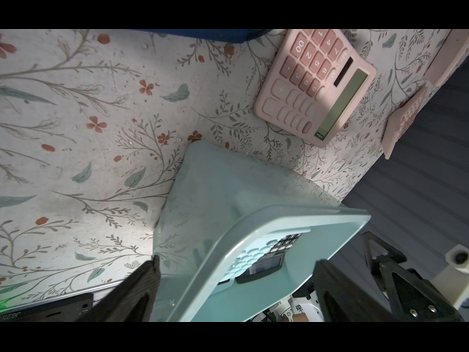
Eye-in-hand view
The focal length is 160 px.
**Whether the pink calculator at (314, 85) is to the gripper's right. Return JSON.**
{"value": true}

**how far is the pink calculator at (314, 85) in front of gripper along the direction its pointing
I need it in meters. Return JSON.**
{"value_m": 0.177}

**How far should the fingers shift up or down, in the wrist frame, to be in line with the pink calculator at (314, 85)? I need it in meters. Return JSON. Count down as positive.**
{"down_m": -0.089}

